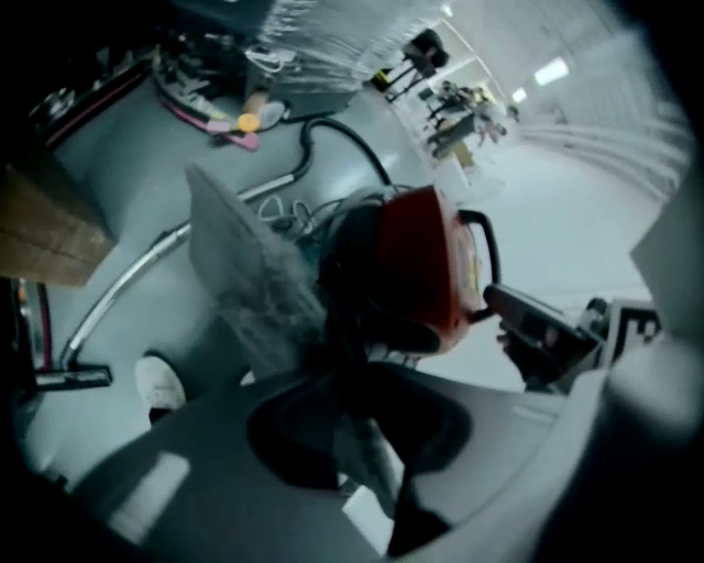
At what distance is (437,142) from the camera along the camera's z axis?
2212mm

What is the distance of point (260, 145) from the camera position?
409 mm

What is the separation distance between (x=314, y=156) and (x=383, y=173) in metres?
0.417

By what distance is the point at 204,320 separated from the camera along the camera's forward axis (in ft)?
1.014

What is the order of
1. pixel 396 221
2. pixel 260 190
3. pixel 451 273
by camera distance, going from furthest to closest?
pixel 260 190 > pixel 396 221 > pixel 451 273

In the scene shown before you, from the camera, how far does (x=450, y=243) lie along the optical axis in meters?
0.118

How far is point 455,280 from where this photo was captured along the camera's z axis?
0.391ft

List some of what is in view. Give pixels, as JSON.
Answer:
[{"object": "grey dust bag", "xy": [242, 275]}]

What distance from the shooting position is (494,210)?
1452mm

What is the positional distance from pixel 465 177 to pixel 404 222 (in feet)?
9.577

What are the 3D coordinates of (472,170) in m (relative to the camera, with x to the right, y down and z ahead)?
(2.125, -1.979, 2.215)

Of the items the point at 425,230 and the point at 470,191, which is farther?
the point at 470,191

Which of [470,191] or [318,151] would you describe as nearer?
[318,151]

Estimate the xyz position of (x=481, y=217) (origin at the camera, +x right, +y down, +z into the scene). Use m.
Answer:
(0.158, -0.081, 0.165)

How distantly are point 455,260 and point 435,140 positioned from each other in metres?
3.509

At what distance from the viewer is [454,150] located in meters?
2.295

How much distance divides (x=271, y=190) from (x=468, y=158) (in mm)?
3716

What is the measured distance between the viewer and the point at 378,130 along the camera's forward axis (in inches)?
33.55
